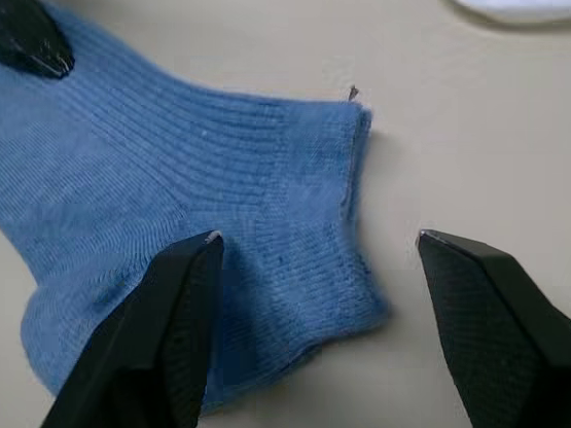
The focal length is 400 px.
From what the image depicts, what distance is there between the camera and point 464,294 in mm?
78

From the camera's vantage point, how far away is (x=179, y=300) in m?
0.068

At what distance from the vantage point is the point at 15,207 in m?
0.130

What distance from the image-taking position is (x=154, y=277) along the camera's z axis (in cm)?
7.3

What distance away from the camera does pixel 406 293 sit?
0.095 meters

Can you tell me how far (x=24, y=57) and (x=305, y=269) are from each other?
146 mm

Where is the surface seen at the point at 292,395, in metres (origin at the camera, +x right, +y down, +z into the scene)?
(0.002, 0.040, 0.091)

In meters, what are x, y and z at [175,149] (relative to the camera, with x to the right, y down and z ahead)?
(-0.035, -0.020, 0.127)

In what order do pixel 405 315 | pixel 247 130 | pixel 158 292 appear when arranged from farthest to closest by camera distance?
pixel 247 130 → pixel 405 315 → pixel 158 292

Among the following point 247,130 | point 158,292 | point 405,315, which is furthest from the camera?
point 247,130

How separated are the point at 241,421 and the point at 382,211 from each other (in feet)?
0.197

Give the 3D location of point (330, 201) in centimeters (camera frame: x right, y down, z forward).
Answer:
(1.2, -0.3, 10.5)

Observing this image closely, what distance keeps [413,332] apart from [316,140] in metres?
0.055

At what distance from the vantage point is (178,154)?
12.6cm

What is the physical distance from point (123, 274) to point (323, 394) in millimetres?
58

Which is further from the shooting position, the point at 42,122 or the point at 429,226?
the point at 42,122

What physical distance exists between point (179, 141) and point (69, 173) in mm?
39

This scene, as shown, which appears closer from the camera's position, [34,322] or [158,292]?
[158,292]

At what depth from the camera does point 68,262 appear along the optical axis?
0.114 metres

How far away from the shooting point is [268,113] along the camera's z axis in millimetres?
119

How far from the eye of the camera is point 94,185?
0.419 ft
